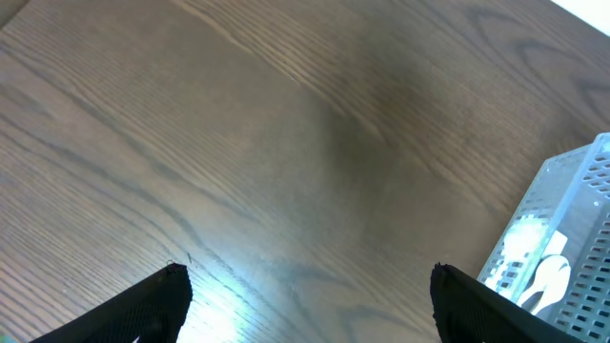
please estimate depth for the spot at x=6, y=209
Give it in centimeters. 37.3 centimetres.
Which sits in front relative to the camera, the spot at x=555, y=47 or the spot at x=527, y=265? The spot at x=527, y=265.
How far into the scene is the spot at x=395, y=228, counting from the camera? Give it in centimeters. 40.2 centimetres.
